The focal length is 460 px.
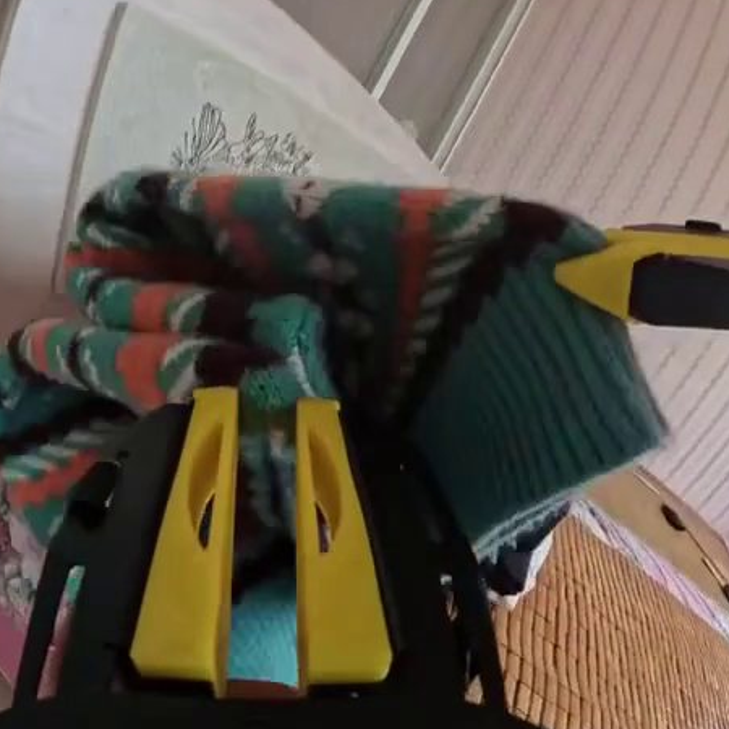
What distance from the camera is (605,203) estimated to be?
2.719 m

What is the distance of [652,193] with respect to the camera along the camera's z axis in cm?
254.4

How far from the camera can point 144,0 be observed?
51.4 centimetres

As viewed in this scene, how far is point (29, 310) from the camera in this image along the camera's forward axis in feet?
2.103
